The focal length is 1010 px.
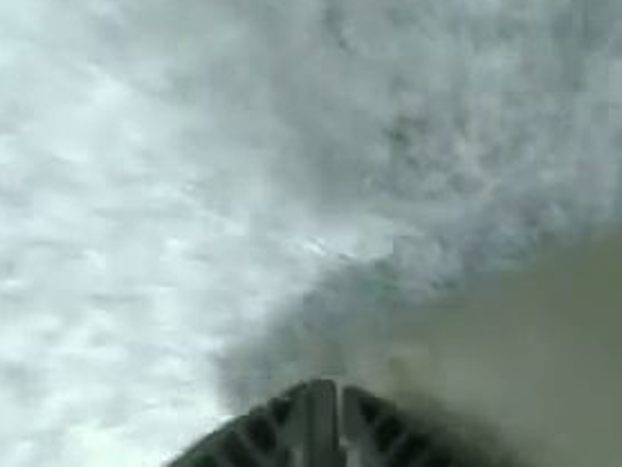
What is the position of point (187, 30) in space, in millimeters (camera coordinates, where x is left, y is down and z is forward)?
(17, -28, 142)

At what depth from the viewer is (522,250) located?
0.483ft

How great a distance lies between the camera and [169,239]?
15.3 centimetres

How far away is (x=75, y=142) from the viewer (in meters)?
0.150

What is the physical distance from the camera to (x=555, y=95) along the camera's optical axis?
0.459 ft

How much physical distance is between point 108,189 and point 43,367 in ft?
0.103

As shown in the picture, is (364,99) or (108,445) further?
(108,445)

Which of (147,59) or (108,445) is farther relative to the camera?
(108,445)

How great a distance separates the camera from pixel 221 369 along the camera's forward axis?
0.159m

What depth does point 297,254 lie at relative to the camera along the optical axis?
0.151 meters

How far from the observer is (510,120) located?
0.142 meters

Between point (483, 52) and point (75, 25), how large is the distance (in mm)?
57

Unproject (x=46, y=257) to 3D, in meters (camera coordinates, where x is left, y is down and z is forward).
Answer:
(0.040, 0.004, 0.156)

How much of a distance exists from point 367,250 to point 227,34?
1.45 inches

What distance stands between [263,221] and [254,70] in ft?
0.073

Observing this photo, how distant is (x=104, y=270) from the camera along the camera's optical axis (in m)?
0.155

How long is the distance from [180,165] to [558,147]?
54 mm

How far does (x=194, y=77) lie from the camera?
0.145 meters

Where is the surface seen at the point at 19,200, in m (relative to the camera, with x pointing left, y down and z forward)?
(0.043, -0.005, 0.153)

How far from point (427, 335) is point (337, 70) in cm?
4.2
